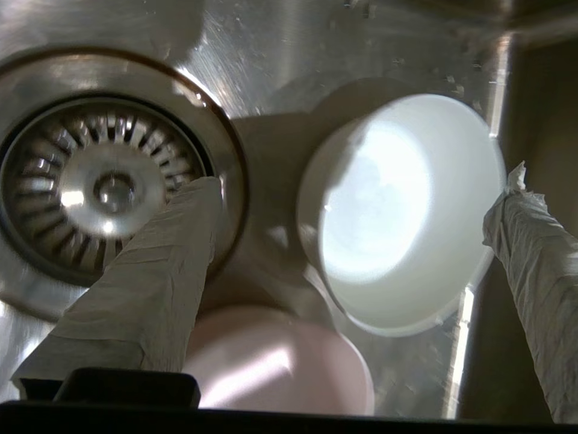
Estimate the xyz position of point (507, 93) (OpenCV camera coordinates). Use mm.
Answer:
(148, -83, 250)

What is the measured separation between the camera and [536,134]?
235mm

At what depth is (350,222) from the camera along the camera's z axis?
0.237m

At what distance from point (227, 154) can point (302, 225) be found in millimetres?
55

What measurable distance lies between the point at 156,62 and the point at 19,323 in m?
0.129

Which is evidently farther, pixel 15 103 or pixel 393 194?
pixel 393 194

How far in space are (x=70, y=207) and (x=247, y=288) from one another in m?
0.095

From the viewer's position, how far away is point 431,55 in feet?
0.802

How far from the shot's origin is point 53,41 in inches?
6.35

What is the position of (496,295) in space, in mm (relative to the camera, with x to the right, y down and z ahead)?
(152, 57, 273)

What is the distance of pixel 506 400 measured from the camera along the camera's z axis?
26.8 cm

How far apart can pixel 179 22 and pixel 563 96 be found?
0.218 m

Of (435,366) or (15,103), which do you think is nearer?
(15,103)

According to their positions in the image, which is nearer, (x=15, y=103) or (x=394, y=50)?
(x=15, y=103)

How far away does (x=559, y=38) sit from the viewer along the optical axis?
0.217 meters

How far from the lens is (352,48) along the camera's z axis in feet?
0.722

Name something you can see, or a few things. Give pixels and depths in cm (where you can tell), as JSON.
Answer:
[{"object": "strainer", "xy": [97, 187], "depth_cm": 17.9}, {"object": "whitish-mint bowl", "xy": [404, 211], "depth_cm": 24.7}, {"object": "pink bowl", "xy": [277, 361]}]

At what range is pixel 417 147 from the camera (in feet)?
0.788
